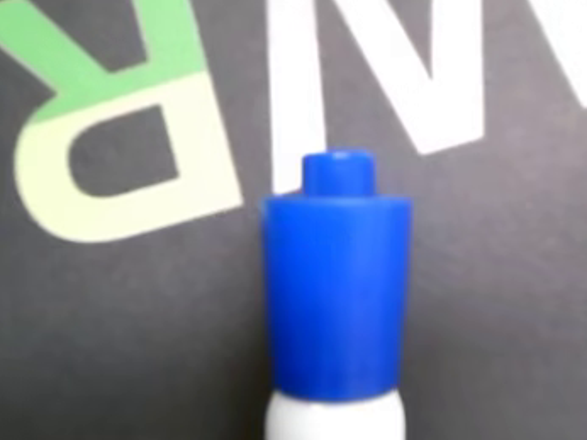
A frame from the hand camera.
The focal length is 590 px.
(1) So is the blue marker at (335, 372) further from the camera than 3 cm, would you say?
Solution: Yes.
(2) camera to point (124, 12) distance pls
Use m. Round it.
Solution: 0.09 m.
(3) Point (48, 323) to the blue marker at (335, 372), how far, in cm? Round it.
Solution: 5 cm.
